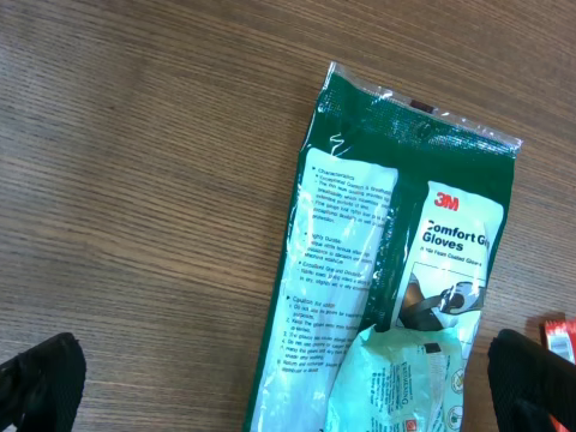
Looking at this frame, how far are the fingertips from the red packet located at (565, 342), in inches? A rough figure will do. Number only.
10
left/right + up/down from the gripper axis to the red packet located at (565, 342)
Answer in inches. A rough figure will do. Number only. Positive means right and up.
7, -5
